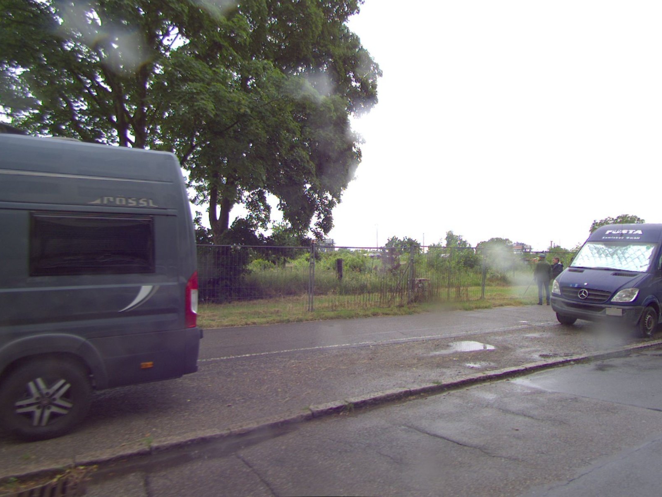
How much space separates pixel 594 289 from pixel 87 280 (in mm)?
9924

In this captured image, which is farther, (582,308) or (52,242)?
(582,308)

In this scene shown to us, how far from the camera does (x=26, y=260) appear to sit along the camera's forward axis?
3.66 m

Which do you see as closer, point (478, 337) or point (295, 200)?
point (478, 337)

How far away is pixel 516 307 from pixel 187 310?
459 inches

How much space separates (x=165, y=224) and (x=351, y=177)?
1860cm

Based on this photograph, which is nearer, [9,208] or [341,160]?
[9,208]

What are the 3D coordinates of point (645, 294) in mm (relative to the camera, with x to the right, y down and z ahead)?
(6930, 982, 8965)

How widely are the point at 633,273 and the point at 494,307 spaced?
15.5 ft

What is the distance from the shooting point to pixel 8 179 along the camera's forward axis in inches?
140

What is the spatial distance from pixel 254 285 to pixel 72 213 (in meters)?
14.9

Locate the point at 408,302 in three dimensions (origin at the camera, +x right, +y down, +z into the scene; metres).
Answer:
(2.44, 1.64, 12.85)

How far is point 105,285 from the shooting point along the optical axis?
12.7ft

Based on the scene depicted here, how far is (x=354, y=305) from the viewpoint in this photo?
12.1 meters

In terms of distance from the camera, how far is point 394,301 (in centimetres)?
1291

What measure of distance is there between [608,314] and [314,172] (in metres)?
9.41

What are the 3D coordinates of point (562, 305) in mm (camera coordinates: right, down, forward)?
(5446, 1288, 9588)

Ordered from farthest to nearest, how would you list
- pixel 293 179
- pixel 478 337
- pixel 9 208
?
pixel 293 179, pixel 478 337, pixel 9 208

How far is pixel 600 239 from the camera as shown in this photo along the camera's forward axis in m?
10.4

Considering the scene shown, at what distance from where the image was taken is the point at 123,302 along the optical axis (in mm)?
3993

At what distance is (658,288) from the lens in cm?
939

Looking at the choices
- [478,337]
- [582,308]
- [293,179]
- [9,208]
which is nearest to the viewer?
[9,208]

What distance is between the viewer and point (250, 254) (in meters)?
20.0
